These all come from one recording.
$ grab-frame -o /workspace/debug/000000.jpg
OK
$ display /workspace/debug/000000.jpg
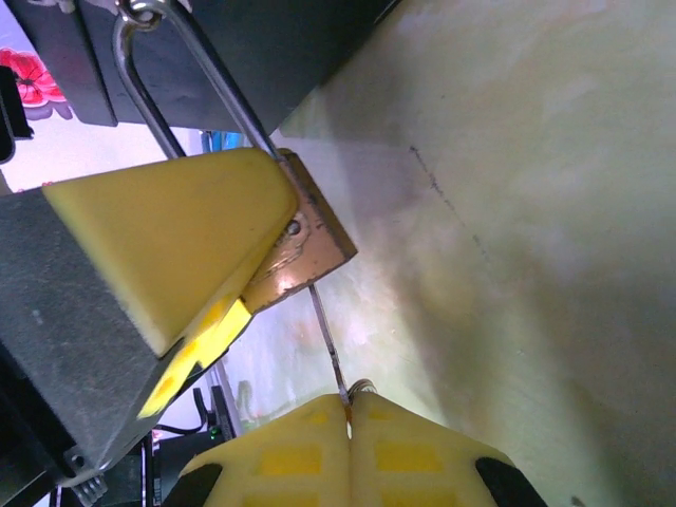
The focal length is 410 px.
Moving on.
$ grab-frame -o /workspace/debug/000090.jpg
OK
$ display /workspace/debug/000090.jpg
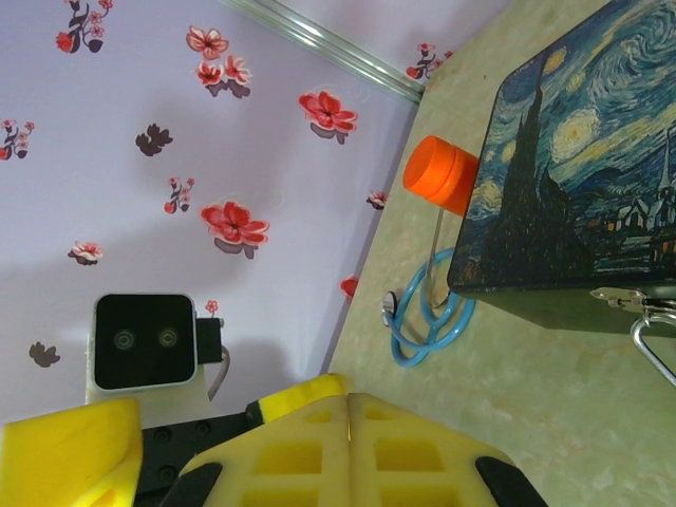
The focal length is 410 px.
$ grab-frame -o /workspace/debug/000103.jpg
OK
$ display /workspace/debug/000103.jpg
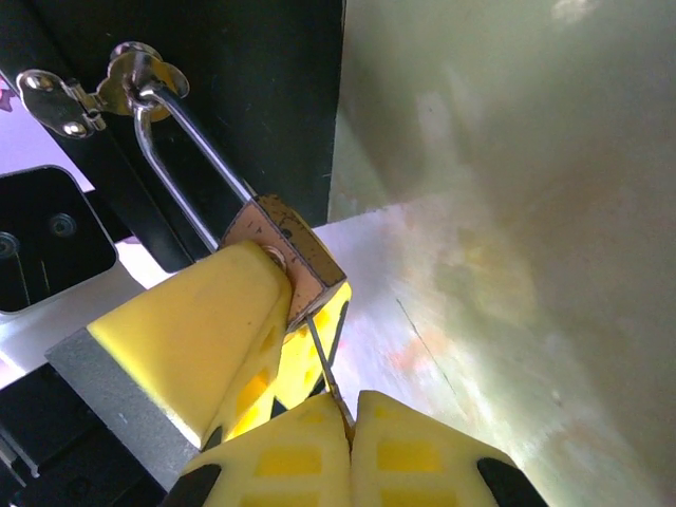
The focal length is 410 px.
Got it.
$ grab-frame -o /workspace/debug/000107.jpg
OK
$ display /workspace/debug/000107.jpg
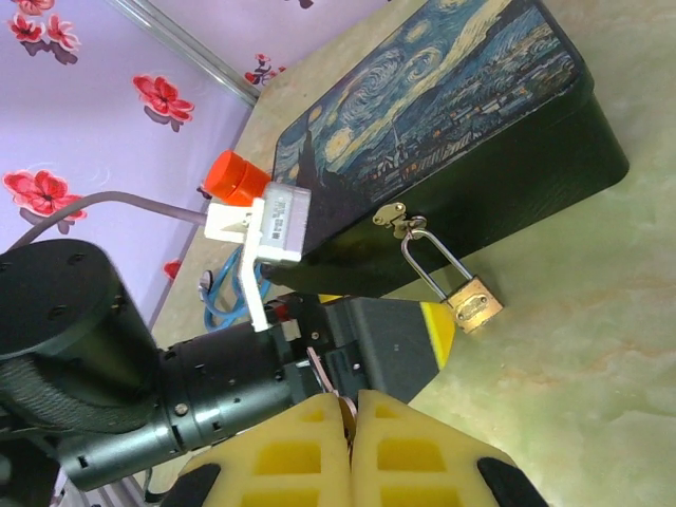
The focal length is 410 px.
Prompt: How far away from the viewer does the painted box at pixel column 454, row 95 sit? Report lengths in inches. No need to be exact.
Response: Approx. 10 inches.

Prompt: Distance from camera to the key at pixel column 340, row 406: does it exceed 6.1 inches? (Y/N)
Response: N.

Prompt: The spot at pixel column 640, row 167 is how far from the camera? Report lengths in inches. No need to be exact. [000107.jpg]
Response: Approx. 9 inches.

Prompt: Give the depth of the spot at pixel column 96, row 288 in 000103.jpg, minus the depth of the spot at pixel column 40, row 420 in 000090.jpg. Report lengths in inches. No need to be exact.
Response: 2 inches.

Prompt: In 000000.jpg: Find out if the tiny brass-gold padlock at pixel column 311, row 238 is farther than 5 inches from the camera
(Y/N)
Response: N.

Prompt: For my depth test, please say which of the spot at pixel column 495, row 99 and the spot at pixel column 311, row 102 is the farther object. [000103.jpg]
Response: The spot at pixel column 311, row 102.

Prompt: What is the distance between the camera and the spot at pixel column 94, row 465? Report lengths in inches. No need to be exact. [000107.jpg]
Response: Approx. 7 inches.

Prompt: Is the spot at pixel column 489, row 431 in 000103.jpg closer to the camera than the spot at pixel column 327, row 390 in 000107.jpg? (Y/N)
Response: Y.

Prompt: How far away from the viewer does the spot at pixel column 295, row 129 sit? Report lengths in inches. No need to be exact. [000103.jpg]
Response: Approx. 6 inches.

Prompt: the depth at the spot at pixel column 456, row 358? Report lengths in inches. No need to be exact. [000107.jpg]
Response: Approx. 10 inches.

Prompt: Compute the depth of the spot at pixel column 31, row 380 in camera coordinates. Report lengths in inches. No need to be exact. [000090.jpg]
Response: Approx. 24 inches.

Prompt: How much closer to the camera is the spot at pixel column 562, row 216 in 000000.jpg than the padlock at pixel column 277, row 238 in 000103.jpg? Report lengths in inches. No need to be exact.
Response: 1 inch.

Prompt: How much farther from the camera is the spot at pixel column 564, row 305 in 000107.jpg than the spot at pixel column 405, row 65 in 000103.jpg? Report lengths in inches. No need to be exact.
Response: 6 inches.

